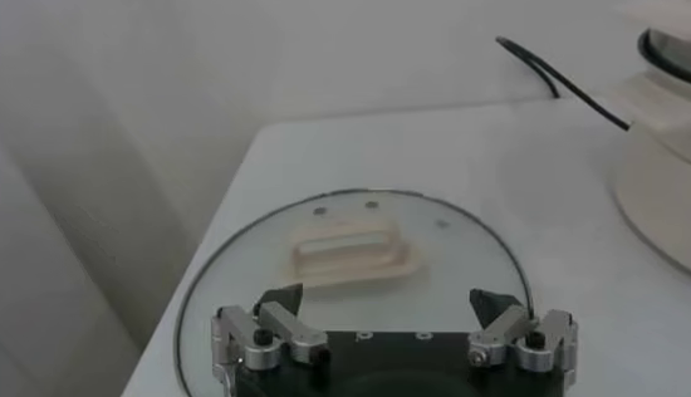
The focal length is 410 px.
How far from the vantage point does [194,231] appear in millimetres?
791

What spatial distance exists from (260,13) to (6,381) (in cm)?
55.1

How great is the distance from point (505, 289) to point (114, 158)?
2.148ft

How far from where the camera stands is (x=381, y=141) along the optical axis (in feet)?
1.827

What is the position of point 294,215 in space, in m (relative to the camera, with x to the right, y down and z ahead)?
(-0.052, 0.017, 0.429)

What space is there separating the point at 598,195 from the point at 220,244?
0.384 m

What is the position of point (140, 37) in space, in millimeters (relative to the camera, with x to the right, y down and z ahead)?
(-288, -226, 588)

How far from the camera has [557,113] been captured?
563 mm

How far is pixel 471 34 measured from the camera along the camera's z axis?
563 mm

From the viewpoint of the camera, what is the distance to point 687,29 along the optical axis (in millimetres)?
227

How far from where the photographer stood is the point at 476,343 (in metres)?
0.148

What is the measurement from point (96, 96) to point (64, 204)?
24.5 cm

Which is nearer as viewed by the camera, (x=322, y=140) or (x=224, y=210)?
(x=224, y=210)

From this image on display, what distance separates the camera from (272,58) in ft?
1.954

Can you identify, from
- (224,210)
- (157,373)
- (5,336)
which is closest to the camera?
(157,373)

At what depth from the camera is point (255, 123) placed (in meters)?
0.656

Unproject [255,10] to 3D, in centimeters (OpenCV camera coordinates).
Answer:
(-12.1, -25.3, 56.0)

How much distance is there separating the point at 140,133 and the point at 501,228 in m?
0.575

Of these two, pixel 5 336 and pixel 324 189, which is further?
pixel 5 336

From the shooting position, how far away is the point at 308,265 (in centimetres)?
32.1

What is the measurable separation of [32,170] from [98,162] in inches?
4.82

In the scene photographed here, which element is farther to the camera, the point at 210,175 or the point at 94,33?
the point at 210,175

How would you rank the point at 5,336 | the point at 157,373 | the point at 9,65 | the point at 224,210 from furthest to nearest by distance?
the point at 9,65 > the point at 5,336 > the point at 224,210 > the point at 157,373
